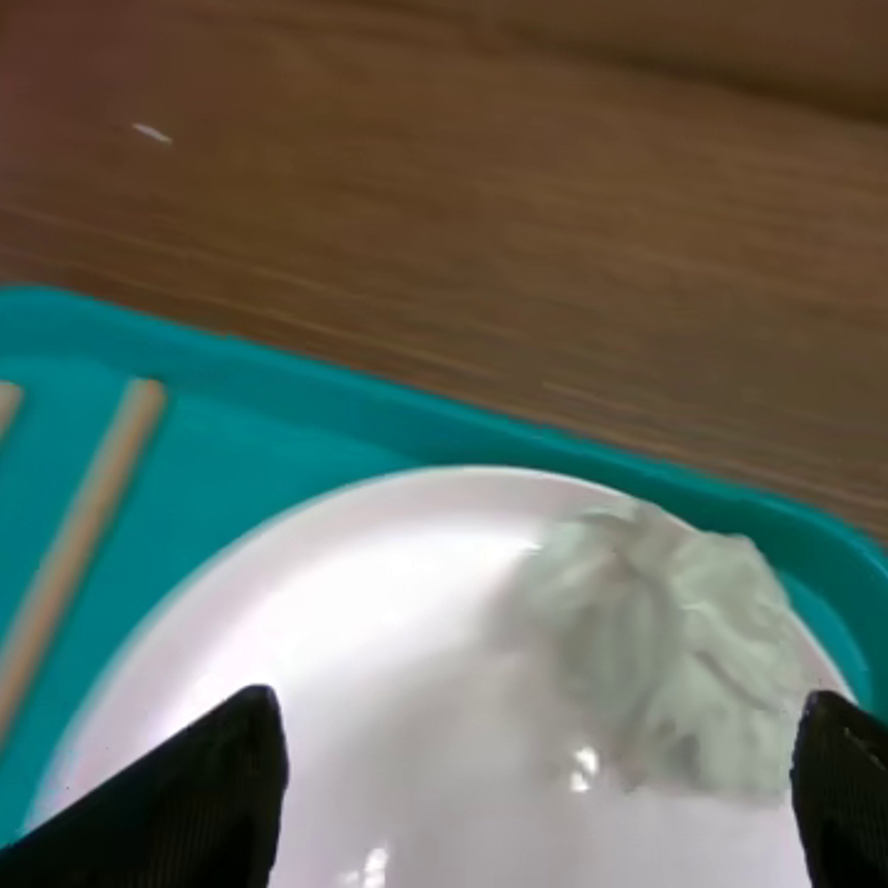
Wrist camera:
In the eye-in-hand camera, the up/down gap between the gripper's aim and the round white plate located at 452,793 is 8.0 centimetres down.
The side-to-side move that centers the gripper on the round white plate located at 452,793 is 1.9 centimetres to the left.
For the fingertips to be even with the round white plate located at 452,793, the arm must advance 6.2 centimetres.
